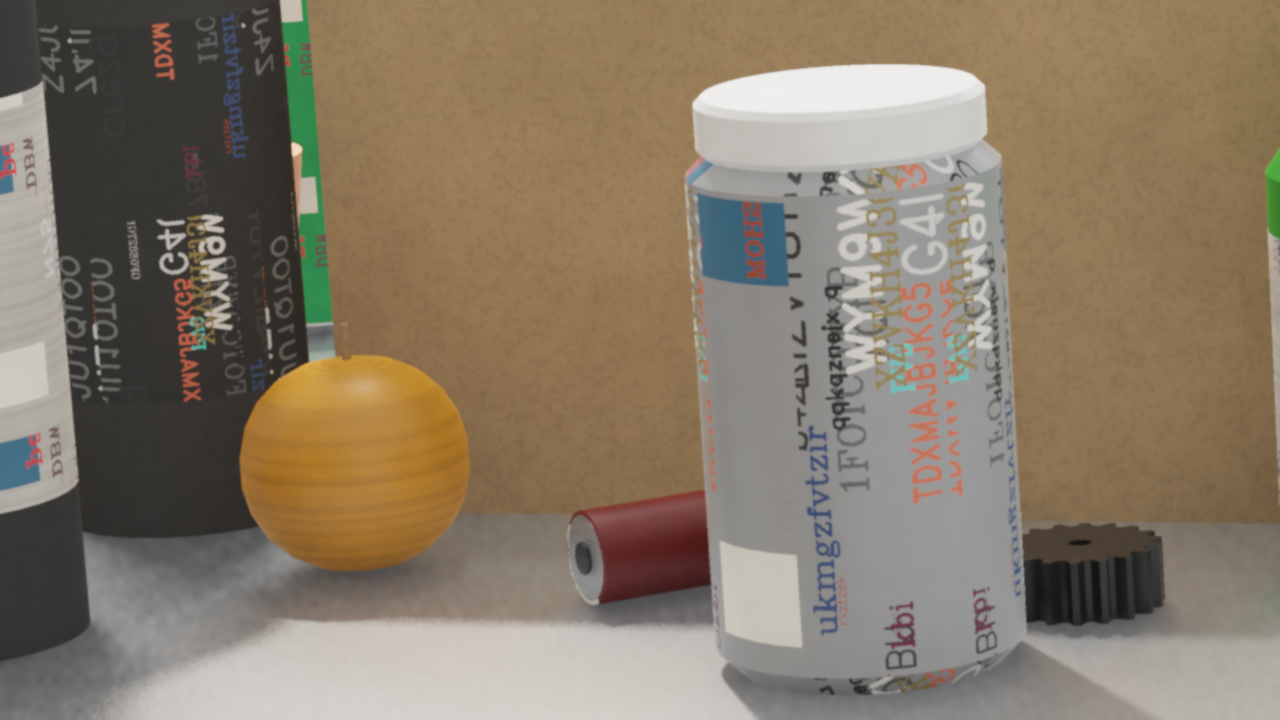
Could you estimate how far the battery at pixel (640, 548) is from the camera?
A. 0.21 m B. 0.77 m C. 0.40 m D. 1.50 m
D

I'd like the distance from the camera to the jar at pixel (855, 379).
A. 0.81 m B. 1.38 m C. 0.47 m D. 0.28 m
B

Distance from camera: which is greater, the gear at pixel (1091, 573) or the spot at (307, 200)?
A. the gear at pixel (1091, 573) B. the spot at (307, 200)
B

